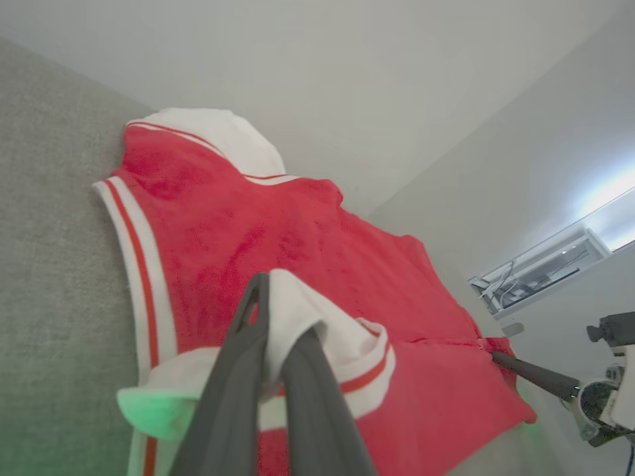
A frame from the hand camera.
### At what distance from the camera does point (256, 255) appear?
~19.7 cm

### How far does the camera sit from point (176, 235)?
~16.3 cm

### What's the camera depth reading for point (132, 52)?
~35.6 cm

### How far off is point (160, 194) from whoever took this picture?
~17.6 cm

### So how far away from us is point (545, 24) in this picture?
~51.6 cm

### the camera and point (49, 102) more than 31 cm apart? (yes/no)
No

